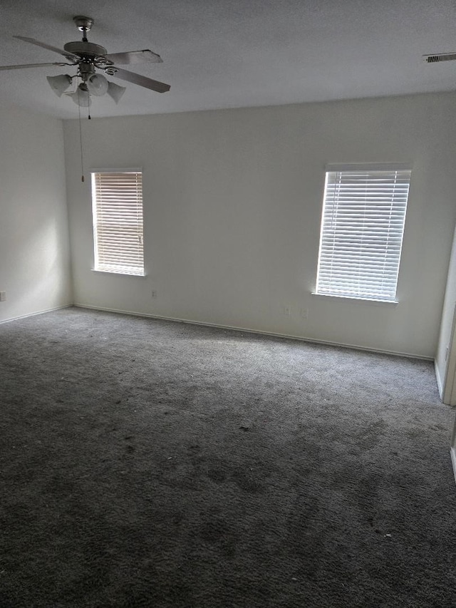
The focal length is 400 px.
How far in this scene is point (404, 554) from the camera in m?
1.74

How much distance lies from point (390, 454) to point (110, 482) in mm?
1666

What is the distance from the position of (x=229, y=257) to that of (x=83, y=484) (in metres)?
3.20

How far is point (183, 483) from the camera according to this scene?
2156 millimetres

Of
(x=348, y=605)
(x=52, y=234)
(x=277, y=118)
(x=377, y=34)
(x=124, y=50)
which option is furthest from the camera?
(x=52, y=234)

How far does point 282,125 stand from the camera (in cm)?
429

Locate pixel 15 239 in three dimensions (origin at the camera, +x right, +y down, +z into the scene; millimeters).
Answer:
(-2666, -804, 5020)

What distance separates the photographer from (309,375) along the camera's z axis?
3660 mm

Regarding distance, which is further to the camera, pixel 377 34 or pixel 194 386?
pixel 194 386

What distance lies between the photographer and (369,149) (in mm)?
4008

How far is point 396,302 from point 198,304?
7.68 ft

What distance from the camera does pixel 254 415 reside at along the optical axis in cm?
291

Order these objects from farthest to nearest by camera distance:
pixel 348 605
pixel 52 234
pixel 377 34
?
pixel 52 234 > pixel 377 34 > pixel 348 605

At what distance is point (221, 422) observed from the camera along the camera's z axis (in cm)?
280

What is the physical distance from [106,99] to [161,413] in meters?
3.27

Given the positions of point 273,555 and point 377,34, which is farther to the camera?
point 377,34

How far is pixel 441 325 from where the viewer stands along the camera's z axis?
154 inches

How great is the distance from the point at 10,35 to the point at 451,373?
13.2 feet

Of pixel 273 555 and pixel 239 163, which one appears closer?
pixel 273 555

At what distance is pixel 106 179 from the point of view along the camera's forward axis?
538 centimetres

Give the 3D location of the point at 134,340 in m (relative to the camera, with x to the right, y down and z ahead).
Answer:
(-1.04, 0.40, 4.46)

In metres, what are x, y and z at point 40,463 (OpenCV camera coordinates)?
(-1.07, 0.91, 2.29)

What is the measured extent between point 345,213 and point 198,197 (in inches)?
68.9
